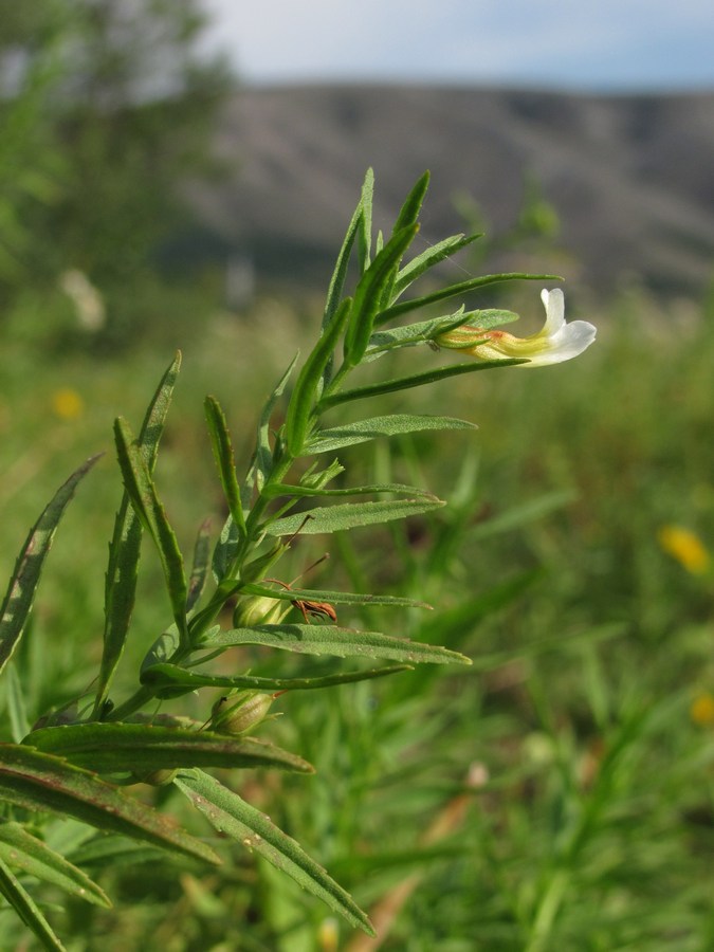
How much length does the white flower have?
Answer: approx. 0.6 in
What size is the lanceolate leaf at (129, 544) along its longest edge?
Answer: approx. 1.4 in
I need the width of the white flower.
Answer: approx. 0.3 in
